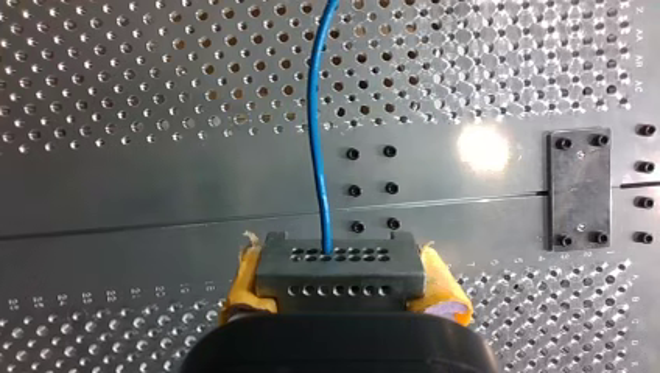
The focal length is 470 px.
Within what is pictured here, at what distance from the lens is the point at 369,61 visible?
0.369m

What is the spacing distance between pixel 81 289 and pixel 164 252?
0.075m

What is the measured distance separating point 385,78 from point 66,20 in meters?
0.247

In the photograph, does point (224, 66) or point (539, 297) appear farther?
point (539, 297)

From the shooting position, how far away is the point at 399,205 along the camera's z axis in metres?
0.386

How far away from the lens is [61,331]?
0.390m

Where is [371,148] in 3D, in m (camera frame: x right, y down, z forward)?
(0.032, -0.042, 0.379)

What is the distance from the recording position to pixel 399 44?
0.371 meters

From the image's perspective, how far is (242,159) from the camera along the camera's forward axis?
376mm

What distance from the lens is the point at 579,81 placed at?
0.378 metres

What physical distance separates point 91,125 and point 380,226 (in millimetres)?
243

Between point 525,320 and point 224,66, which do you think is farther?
point 525,320

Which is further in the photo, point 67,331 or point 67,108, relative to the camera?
point 67,331

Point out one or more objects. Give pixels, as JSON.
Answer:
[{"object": "grey connector block", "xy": [338, 260]}, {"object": "blue cable", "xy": [315, 117]}]

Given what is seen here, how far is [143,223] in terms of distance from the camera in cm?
38.0

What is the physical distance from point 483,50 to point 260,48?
175 mm

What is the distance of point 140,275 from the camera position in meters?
0.386

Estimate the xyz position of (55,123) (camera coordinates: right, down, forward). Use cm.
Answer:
(-21.5, -5.9, 36.6)
